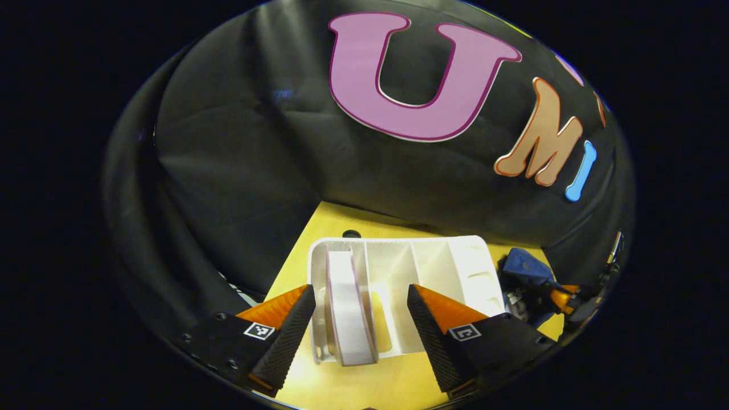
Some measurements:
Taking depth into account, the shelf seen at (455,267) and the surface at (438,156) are 0.250 m apart.
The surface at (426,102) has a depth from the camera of 0.253 m.
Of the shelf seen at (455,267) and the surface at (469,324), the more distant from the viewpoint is the shelf seen at (455,267).
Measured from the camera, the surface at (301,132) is 0.355 m away.
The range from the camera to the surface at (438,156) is 0.345 m.
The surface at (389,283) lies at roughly 0.380 m from the camera.
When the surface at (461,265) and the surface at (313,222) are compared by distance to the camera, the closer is the surface at (461,265).
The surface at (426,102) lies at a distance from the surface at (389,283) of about 0.423 m.
